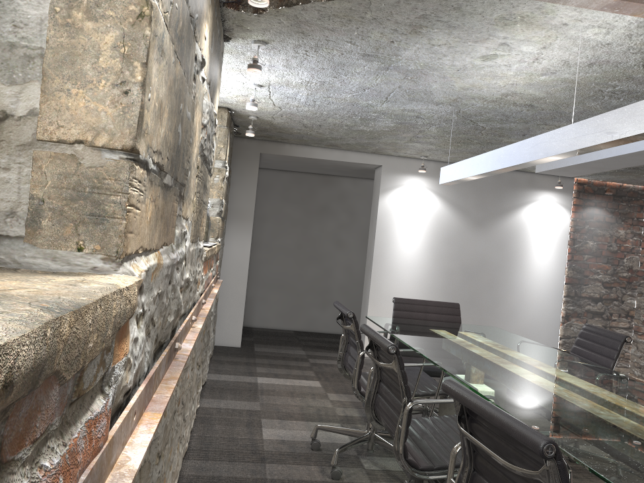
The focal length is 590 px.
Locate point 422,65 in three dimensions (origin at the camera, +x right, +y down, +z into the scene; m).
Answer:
(0.53, -0.93, 3.09)

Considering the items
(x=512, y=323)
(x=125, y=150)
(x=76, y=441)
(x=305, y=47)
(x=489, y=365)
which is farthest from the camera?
(x=512, y=323)

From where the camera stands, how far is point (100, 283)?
889mm

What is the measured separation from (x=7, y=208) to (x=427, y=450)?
5.70ft

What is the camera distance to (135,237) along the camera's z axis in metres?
1.07

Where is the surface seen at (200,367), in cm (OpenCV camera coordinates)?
(-74, 77, 359)

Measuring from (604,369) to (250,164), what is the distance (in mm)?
4112

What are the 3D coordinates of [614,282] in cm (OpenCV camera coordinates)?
(280, 39, 562)

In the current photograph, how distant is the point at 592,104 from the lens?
352 centimetres

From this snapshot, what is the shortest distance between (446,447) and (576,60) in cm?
189

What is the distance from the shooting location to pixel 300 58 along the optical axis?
3.19 meters

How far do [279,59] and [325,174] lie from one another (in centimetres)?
423

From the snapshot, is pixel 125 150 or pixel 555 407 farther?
pixel 555 407

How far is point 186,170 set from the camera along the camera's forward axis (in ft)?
5.78

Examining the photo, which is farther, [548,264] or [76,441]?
[548,264]

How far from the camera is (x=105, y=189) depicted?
99cm

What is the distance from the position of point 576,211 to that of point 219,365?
413cm

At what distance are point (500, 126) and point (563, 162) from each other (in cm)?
105

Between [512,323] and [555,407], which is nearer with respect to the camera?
[555,407]

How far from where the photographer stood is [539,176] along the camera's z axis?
6.44 metres

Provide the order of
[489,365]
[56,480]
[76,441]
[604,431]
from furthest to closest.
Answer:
[489,365] > [604,431] > [76,441] > [56,480]

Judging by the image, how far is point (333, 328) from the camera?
24.7 ft

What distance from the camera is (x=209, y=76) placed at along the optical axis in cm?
233
